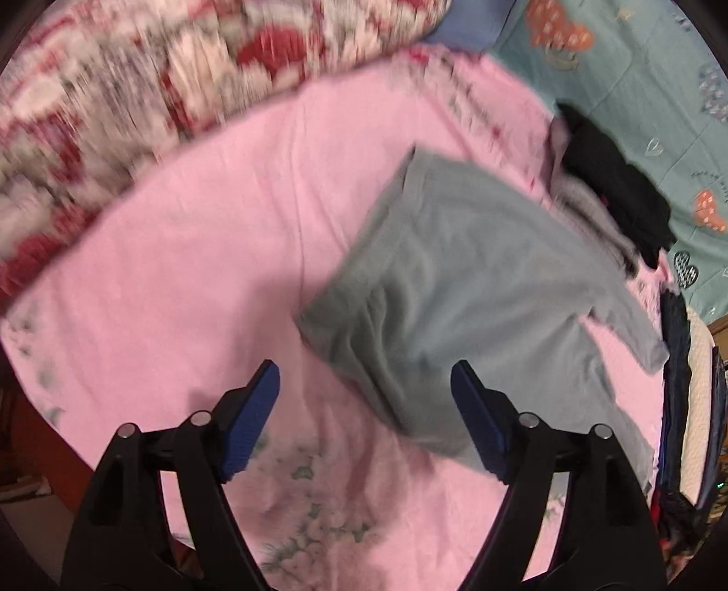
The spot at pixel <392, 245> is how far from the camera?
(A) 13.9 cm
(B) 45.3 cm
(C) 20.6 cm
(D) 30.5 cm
C
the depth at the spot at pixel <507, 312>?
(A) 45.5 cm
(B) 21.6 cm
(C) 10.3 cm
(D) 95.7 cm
B
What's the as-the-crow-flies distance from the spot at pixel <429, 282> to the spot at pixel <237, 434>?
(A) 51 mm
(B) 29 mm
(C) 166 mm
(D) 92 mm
C
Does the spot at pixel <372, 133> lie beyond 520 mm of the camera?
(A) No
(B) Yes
A
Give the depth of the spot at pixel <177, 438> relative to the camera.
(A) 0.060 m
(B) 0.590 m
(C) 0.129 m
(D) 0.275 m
A
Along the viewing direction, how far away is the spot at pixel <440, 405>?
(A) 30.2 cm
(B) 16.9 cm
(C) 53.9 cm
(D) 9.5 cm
B
